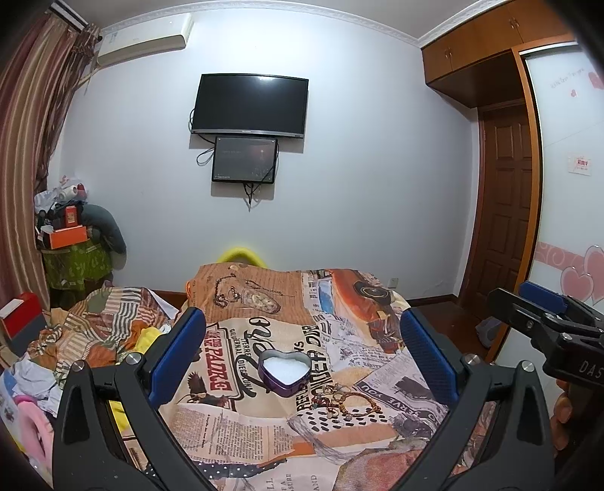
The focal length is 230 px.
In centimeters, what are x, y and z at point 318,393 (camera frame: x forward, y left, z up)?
(32.9, -2.7, -25.1)

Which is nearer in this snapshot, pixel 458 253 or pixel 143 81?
pixel 143 81

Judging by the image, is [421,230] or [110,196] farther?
[421,230]

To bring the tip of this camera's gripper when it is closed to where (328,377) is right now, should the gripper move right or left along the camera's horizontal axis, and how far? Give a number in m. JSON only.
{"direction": "right", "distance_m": 0.049}

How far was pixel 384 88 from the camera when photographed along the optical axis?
147.0 centimetres

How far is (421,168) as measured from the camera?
5.508 feet

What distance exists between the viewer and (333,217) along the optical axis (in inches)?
64.02

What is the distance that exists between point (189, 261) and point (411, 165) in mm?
1846

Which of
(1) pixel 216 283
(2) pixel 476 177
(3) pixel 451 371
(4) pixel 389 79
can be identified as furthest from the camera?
(2) pixel 476 177

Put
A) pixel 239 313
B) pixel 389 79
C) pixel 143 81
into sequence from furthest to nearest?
pixel 389 79
pixel 143 81
pixel 239 313

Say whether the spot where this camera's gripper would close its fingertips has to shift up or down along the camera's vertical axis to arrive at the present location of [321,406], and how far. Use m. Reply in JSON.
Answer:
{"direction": "down", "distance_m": 0.217}

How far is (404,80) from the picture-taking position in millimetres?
1476

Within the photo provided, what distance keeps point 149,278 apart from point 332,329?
1.50m

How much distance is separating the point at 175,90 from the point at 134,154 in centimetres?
53.8

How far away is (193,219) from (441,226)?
6.708 feet

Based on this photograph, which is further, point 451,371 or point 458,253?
point 458,253

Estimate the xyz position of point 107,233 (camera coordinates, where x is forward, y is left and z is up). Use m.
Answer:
(1.160, 1.330, 0.064)

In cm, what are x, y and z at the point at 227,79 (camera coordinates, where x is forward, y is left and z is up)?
(119.6, 49.6, 108.6)

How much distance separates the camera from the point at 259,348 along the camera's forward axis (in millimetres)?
452

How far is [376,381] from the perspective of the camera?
372 mm

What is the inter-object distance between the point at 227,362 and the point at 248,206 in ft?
3.99

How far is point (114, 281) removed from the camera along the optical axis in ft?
4.54

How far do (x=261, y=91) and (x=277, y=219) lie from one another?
883mm

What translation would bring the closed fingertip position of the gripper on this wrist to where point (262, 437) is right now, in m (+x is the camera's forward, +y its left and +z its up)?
(0.108, 0.056, -0.238)

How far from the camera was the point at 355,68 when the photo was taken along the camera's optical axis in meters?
1.39

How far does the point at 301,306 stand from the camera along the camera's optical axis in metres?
0.79

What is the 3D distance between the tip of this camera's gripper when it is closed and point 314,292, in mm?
789
